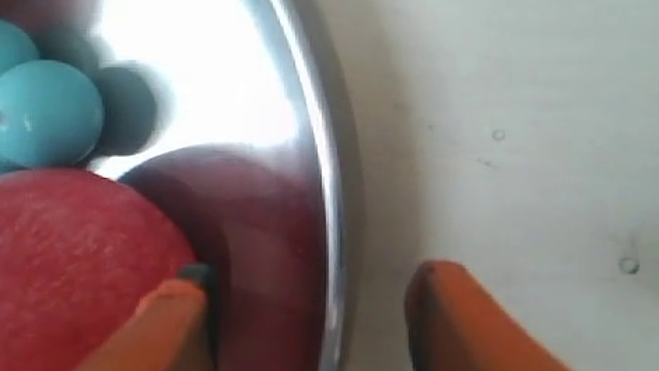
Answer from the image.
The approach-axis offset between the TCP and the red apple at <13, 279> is 25 millimeters.
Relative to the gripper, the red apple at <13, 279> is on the left.
